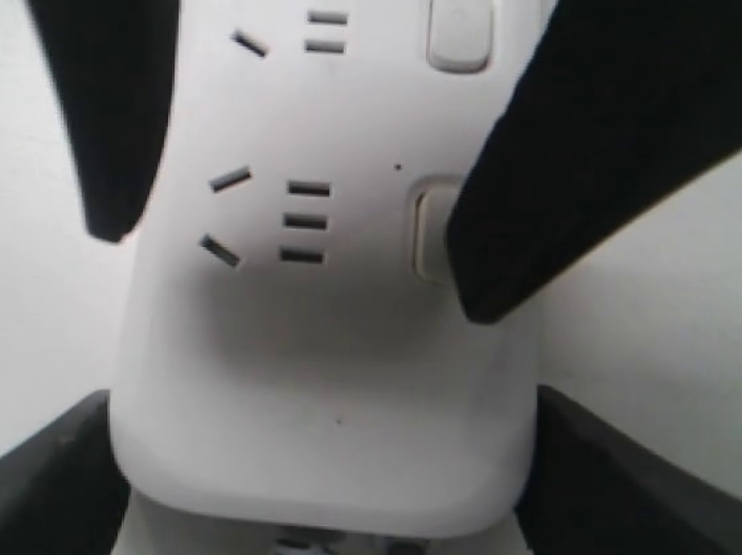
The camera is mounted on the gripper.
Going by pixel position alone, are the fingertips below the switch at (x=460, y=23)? Yes.
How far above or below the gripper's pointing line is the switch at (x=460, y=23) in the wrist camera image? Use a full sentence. Measured in the wrist cam image, the switch at (x=460, y=23)'s vertical distance from the end effector's aim line is 75 mm up.
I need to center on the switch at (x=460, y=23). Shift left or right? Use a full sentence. From the hand's current position, the switch at (x=460, y=23) is to the right.
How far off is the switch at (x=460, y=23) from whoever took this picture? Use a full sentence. The distance from the camera to the switch at (x=460, y=23) is 127 mm.
